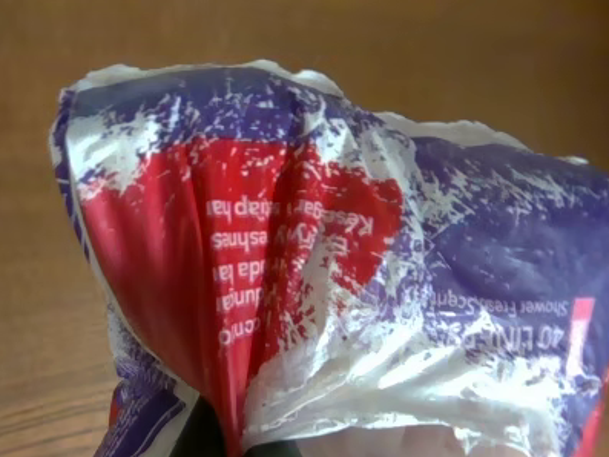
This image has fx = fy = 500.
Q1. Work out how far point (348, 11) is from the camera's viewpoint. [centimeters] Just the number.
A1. 36.9

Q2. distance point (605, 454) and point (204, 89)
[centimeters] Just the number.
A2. 72.2

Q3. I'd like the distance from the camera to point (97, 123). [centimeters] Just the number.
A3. 8.7

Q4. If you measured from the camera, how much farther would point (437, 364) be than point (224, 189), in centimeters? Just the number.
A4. 2.0

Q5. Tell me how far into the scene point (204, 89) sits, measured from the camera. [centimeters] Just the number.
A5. 9.2

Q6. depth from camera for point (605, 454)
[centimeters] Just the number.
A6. 63.4

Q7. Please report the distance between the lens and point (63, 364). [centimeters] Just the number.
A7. 25.5

